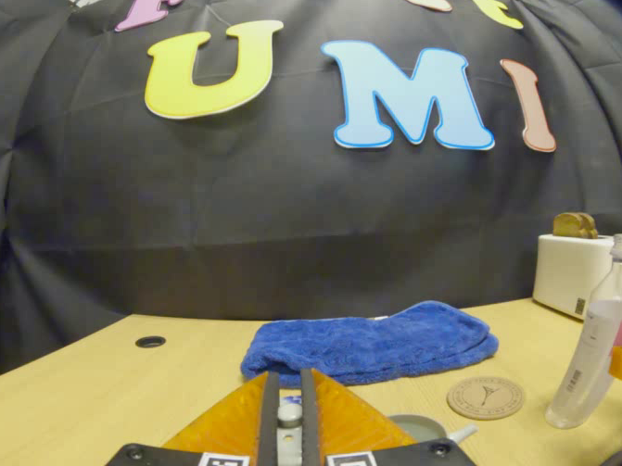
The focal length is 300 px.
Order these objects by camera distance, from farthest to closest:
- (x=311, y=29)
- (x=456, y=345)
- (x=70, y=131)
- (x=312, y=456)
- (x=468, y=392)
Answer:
(x=311, y=29), (x=70, y=131), (x=456, y=345), (x=468, y=392), (x=312, y=456)

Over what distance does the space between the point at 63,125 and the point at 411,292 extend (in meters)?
0.94

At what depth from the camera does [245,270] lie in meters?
0.58

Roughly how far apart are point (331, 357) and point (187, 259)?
37.7cm

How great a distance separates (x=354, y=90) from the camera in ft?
1.88

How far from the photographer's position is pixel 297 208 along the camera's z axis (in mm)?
574

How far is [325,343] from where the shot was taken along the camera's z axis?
400mm

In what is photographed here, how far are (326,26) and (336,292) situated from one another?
74.1 cm

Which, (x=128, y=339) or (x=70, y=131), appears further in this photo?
(x=70, y=131)

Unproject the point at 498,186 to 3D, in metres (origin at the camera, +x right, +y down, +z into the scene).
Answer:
(0.412, -0.117, 0.551)

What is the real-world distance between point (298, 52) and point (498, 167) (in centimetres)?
54.3

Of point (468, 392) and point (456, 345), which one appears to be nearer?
point (468, 392)

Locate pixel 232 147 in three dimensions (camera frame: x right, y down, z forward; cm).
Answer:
(-15.9, -20.1, 57.1)

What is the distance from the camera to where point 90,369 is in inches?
11.66

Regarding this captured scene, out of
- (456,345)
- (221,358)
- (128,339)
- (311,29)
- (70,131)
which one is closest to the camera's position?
(456,345)

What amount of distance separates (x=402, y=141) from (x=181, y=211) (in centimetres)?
48.8

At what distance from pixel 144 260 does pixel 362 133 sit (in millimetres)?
556

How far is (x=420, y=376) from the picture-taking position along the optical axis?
0.33m

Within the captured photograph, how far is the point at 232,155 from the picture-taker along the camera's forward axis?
572 mm

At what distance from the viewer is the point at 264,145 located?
1.880 ft

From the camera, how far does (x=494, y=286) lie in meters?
0.56

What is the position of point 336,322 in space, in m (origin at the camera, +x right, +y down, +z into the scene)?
(0.046, 0.172, 0.479)

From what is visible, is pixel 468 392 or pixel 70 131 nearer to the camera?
pixel 468 392
